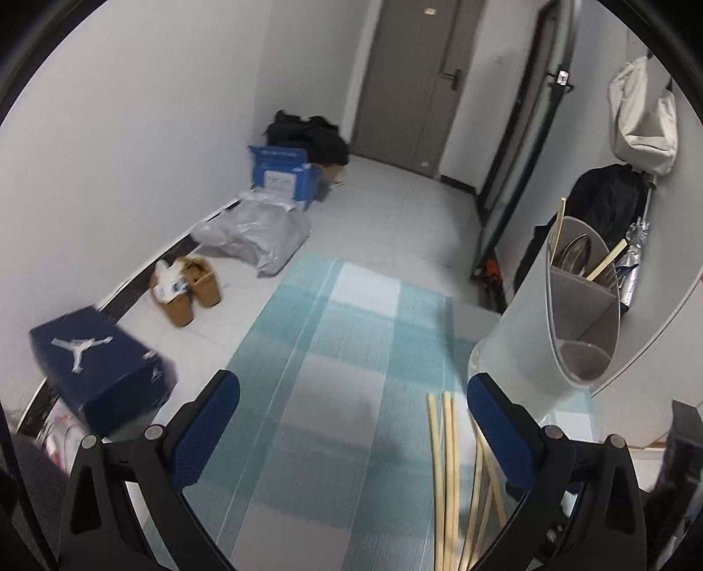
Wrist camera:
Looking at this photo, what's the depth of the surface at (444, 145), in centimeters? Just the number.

199.2

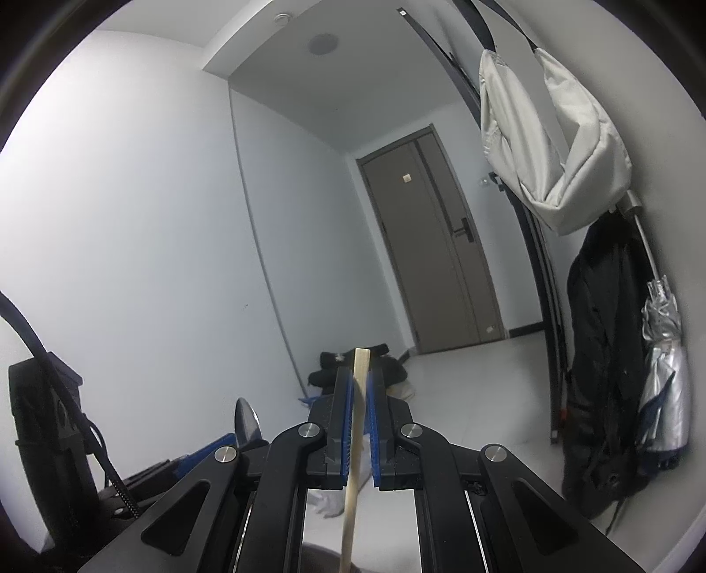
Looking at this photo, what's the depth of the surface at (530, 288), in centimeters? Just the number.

192.7

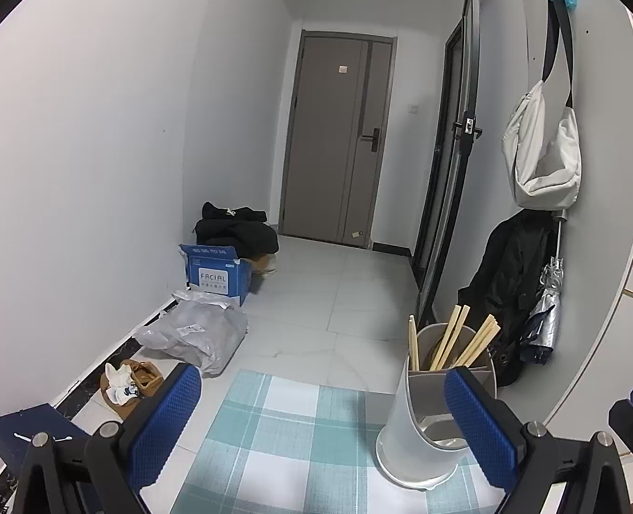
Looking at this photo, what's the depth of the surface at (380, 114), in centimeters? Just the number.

223.5

